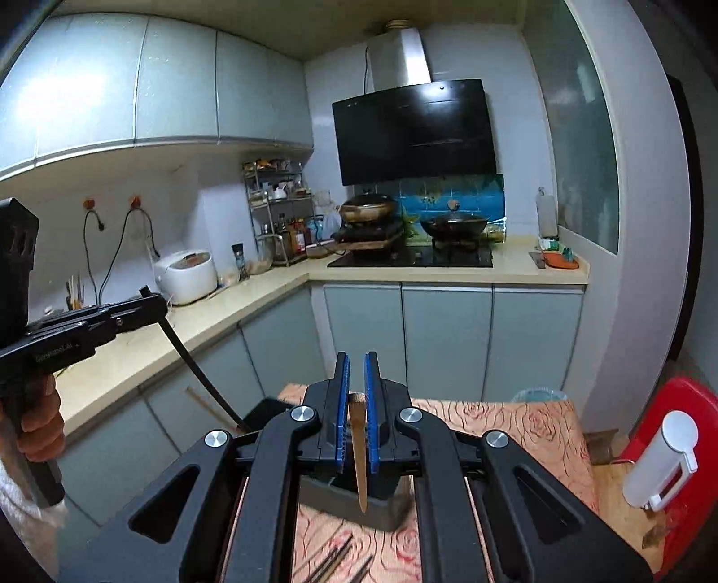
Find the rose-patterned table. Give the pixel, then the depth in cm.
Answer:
[516, 422], 41.8 cm

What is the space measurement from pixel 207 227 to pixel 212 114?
1.792 feet

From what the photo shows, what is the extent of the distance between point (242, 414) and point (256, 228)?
3.249 feet

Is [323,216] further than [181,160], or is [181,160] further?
[323,216]

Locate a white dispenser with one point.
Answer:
(664, 462)

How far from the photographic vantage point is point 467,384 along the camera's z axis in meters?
1.130

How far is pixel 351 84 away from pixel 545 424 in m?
1.835

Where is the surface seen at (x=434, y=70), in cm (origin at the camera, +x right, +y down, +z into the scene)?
(43.3, -125.2, 112.2)

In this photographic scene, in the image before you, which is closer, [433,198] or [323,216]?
[433,198]

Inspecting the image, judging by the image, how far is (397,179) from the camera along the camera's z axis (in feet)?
4.478

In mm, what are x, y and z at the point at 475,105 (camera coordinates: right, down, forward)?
(586, -932, 1036)

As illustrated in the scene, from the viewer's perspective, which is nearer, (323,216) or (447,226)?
(447,226)

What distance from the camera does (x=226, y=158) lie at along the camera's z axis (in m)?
1.209

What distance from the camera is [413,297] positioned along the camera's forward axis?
3.583ft

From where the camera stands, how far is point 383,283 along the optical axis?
113.0 cm

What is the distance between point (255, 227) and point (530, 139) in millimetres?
1590

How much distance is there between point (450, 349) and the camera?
110.7 cm

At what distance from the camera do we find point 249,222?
1.409 metres

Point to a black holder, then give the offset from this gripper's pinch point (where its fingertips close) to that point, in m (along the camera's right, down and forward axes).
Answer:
[386, 505], offset (0.031, 0.192, 0.106)

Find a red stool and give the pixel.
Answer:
(691, 404)

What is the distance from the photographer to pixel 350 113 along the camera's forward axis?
4.267ft

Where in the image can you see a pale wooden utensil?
[359, 453]
